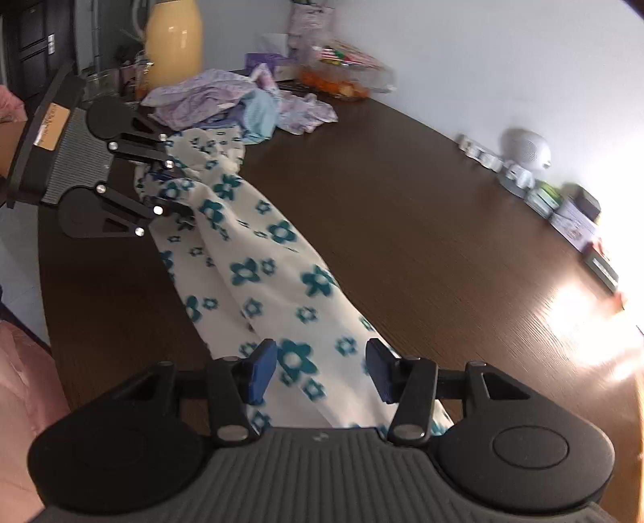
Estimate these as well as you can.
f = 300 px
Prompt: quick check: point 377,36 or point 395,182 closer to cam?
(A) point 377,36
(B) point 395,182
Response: B

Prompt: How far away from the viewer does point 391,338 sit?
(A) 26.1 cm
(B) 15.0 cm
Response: A

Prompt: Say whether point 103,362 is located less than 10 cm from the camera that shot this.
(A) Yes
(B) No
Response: B

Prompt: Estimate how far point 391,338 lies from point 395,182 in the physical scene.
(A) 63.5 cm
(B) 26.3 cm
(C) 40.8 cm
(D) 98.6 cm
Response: B

